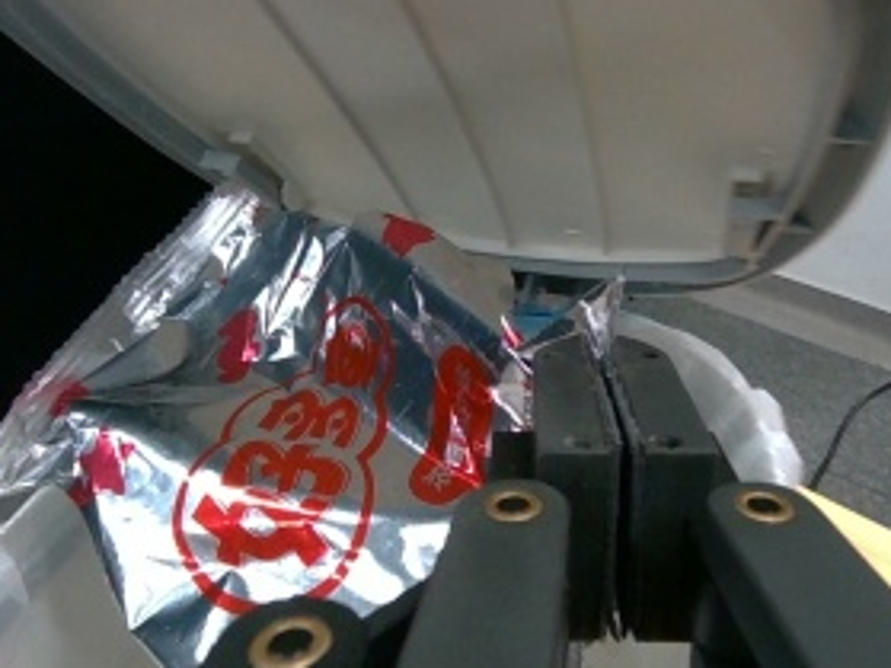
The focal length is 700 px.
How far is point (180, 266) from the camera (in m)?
0.170
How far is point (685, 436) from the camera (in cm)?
8.3
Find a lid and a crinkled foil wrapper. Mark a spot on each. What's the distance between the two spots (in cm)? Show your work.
Lid: at (624, 123), depth ≈ 15.7 cm
Crinkled foil wrapper: at (257, 417), depth ≈ 14.2 cm
Offset in the image plane ≈ 10.1 cm
Depth offset = 15.7 − 14.2 = 1.5 cm
Distance = √(offset in the image plane² + depth offset²) = √(10.1² + 1.5²) = 10.2 cm
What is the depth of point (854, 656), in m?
0.052
